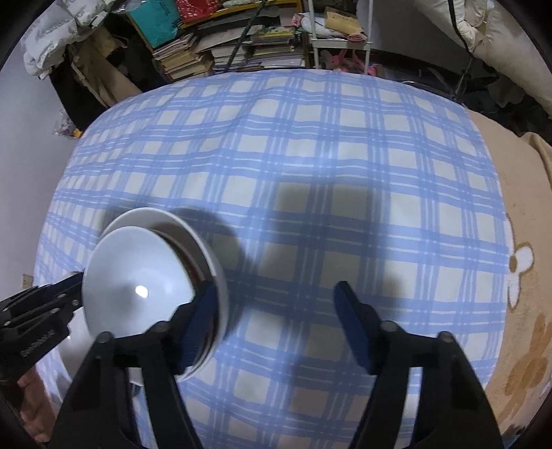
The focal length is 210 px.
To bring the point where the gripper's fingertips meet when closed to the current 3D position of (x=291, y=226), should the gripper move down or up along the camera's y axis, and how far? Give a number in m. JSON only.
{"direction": "up", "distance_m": 0.039}

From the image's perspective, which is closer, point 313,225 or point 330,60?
point 313,225

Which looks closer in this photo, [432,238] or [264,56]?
[432,238]

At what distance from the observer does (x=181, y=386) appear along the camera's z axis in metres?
0.154

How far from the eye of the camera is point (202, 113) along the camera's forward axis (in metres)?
0.244

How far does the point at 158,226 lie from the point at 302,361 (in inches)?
6.10

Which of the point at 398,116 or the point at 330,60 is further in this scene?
the point at 330,60

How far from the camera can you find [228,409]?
5.54 inches

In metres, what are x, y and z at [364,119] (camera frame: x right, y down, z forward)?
(0.097, -0.120, 0.197)

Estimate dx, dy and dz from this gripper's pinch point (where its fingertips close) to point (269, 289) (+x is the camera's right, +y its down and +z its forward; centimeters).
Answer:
(-0.6, 1.2, 3.7)

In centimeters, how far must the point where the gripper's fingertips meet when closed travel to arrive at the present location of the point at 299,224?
6.4

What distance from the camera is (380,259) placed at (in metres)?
0.152

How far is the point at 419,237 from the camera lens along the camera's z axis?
148mm

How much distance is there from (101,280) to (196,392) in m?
0.136

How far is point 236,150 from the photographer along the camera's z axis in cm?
20.8

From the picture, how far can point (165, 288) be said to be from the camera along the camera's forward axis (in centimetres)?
15.2

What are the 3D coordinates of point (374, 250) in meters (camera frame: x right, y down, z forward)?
(0.078, 0.017, 0.155)

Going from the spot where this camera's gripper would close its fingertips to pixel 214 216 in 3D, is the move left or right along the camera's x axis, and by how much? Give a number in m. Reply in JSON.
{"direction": "left", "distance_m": 0.057}

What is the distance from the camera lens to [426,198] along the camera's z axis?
0.154 m

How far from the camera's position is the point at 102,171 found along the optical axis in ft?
0.849

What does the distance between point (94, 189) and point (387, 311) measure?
41.9cm

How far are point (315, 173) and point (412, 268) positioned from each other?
0.385 ft

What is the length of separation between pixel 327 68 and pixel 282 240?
0.861 meters

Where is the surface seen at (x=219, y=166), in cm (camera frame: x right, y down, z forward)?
(-5.7, -6.4, 20.6)

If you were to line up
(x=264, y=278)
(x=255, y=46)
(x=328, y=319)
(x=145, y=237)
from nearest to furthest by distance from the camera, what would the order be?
(x=145, y=237), (x=328, y=319), (x=264, y=278), (x=255, y=46)

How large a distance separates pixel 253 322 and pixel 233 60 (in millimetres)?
1006

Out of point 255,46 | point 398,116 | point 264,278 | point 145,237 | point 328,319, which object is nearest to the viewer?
point 145,237
